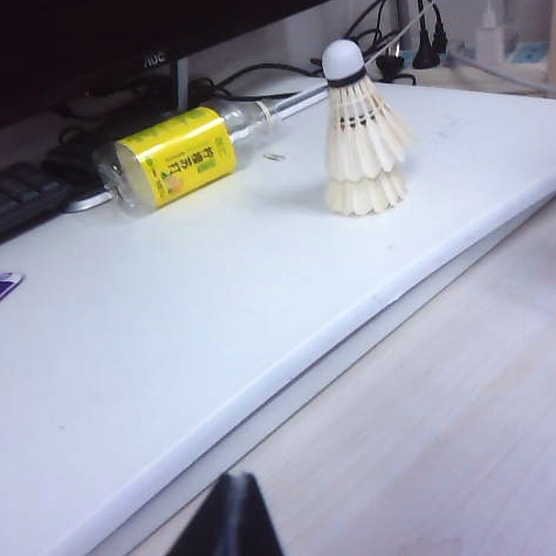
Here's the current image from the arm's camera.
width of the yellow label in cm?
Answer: 8.0 cm
